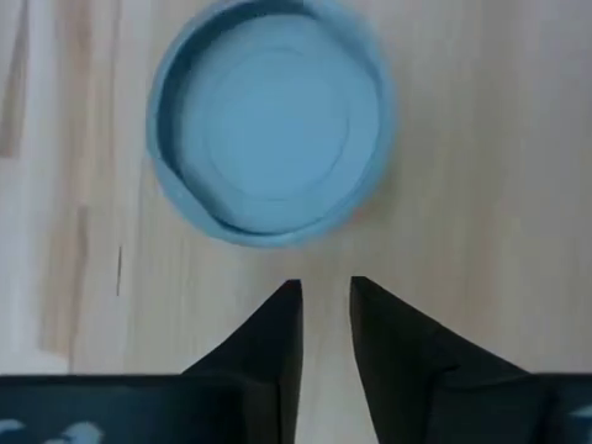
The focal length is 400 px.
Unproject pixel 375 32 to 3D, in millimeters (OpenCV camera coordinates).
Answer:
(28, -66, 140)

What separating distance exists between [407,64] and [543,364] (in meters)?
0.11

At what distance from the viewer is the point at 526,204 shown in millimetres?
130

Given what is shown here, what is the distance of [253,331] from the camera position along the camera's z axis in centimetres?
7.3

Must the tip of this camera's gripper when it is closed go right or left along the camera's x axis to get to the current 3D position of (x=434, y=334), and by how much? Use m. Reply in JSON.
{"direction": "right", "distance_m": 0.017}

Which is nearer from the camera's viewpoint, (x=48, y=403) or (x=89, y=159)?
(x=48, y=403)

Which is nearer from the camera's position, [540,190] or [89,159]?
[540,190]

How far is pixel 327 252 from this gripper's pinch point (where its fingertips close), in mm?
37

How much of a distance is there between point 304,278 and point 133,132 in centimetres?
13.1

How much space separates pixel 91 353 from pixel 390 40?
21.9 centimetres

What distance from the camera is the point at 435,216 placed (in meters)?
0.14

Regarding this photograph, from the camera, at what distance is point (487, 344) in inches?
5.22

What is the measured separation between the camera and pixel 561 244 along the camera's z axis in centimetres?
12.7

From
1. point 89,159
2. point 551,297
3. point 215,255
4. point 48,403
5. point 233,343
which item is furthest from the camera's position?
point 89,159

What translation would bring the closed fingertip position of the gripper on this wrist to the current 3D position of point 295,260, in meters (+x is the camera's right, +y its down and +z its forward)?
(-0.008, -0.006, 0.039)

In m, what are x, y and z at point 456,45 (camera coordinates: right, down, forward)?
(0.054, -0.059, 0.134)

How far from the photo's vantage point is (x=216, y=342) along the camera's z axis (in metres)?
0.16

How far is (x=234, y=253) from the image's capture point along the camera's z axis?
15.5cm

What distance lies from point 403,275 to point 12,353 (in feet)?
0.78

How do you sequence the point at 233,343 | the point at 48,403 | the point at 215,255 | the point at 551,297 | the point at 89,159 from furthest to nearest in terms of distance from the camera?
the point at 89,159, the point at 215,255, the point at 551,297, the point at 233,343, the point at 48,403

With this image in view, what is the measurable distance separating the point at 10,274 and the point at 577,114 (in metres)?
0.29

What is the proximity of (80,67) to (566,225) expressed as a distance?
0.24 meters

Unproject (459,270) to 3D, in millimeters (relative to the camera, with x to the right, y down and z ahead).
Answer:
(55, 16, 135)

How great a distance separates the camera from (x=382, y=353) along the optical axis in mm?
77

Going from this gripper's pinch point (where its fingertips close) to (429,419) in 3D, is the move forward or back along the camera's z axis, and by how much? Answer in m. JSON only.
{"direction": "back", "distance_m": 0.051}

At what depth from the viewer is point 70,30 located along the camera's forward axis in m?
0.22
